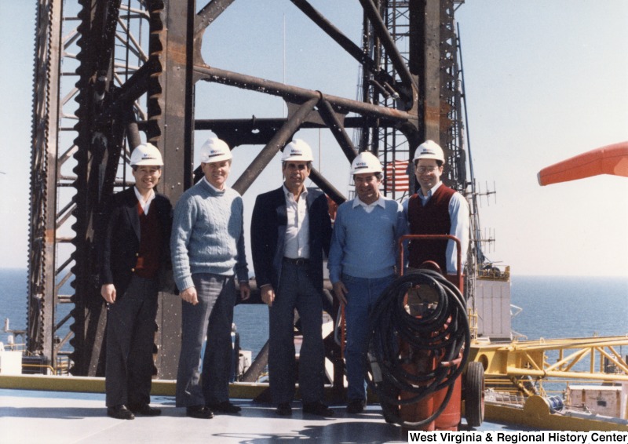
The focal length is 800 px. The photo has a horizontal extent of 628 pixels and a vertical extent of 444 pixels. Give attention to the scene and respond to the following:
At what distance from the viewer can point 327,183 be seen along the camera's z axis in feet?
29.5

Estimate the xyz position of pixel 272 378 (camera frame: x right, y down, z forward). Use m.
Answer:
(-0.33, 1.24, 6.35)

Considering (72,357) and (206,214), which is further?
(72,357)

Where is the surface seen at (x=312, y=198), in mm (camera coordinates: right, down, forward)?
(-9, -184, 6367)

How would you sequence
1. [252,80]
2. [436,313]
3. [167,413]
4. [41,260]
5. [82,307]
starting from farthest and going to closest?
1. [41,260]
2. [82,307]
3. [252,80]
4. [167,413]
5. [436,313]

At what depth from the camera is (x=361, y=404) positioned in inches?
249

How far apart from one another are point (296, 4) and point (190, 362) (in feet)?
13.6

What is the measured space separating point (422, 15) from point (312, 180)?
2.19 metres

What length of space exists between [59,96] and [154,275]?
12960mm

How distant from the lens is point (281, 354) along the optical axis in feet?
20.7

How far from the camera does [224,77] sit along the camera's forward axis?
23.2ft

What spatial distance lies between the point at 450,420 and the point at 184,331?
2.10 metres

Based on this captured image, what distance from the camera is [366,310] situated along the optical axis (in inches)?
242

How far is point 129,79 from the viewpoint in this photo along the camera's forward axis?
24.9 feet

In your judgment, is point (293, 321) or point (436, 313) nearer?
point (436, 313)

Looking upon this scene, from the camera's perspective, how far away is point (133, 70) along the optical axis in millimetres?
18891

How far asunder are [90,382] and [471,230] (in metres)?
49.5

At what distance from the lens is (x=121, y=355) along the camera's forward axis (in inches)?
237

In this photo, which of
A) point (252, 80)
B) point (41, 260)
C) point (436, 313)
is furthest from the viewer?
point (41, 260)

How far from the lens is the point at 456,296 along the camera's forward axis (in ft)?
17.2

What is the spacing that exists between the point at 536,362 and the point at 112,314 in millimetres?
15085

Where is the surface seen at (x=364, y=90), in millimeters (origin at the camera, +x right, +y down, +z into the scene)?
(841, -2185, 13289)

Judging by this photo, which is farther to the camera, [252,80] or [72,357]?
[72,357]
